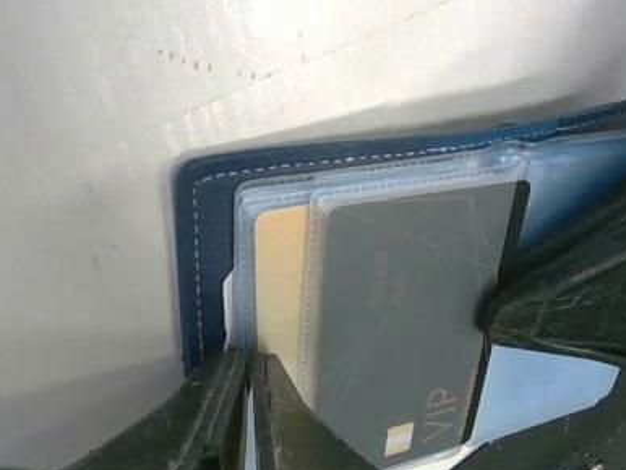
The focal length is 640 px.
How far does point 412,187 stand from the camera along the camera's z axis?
0.490 feet

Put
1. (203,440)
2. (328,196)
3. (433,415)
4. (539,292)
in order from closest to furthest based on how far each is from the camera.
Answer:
(203,440)
(328,196)
(539,292)
(433,415)

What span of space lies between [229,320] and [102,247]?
35 mm

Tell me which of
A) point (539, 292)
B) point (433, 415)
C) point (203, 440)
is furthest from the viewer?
point (433, 415)

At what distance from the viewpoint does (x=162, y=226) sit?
0.129 metres

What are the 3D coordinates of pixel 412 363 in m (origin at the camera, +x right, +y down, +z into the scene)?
(0.027, 0.035, 0.174)

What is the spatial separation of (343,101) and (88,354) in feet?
0.258

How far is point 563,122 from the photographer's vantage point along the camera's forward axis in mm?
181

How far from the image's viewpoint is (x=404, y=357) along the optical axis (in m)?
0.171

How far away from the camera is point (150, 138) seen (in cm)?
12.1

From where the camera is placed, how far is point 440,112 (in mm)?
167

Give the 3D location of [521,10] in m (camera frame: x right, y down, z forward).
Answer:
(0.053, -0.057, 0.171)

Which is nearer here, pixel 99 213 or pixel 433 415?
pixel 99 213

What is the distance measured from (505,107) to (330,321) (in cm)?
7.9

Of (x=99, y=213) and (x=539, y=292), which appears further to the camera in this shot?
(x=539, y=292)

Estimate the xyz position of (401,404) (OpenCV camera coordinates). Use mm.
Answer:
(25, 48, 179)

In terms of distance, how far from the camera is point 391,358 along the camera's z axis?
0.169 m

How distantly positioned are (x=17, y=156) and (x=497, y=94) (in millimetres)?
124

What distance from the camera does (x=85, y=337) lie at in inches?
5.01

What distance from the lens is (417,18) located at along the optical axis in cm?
15.1

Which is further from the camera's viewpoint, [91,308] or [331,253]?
[331,253]

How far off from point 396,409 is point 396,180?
69 millimetres

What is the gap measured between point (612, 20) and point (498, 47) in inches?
1.92
